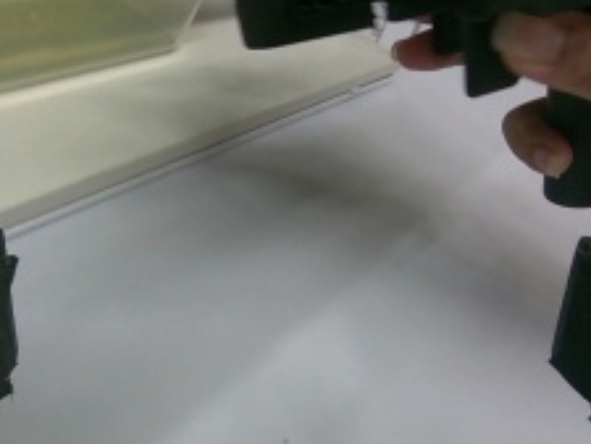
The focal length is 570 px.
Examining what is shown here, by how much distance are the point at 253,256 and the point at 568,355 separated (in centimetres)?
14.0

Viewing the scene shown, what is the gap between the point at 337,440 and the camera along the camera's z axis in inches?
6.90

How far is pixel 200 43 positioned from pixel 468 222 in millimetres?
167

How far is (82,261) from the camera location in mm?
188

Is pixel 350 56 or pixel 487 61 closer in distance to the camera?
pixel 487 61

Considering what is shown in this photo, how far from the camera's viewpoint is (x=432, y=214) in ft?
0.944

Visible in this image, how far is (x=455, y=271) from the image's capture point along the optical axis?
260mm

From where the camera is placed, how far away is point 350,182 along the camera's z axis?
0.283 meters

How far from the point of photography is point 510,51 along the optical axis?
0.168 metres

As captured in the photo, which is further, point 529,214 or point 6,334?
point 529,214

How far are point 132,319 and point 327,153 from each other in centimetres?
14.9

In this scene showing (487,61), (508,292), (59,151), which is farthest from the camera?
(508,292)

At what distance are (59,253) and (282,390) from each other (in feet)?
0.287

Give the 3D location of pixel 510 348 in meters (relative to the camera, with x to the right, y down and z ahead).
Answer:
(0.085, 0.050, 0.236)

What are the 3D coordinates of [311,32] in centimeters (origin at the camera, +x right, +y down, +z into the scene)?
(0.4, -5.6, 17.1)

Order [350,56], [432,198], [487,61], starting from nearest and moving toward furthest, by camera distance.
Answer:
[487,61]
[432,198]
[350,56]

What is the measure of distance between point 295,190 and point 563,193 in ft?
0.349

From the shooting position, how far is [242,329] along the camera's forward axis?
0.192m

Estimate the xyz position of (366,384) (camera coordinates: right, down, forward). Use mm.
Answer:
(23, 55, 195)

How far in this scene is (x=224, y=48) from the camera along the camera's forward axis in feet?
1.015

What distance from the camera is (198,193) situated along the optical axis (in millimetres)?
236

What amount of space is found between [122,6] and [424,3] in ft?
0.442

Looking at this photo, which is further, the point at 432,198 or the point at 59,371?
the point at 432,198
